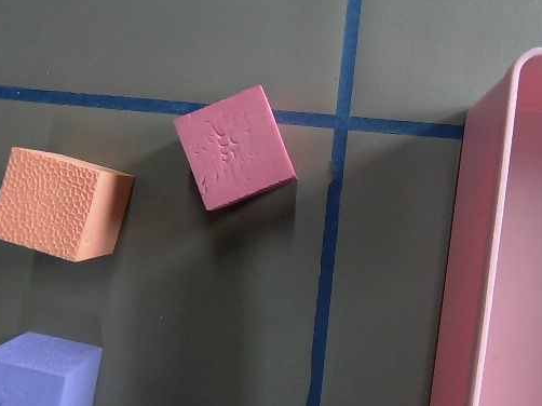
| the point at [366, 321] depth value (cm) | 36.4 |
| camera range to the point at [300, 197] (cm) | 36.6 |
| the point at [493, 22] camera depth (cm) | 35.5 |
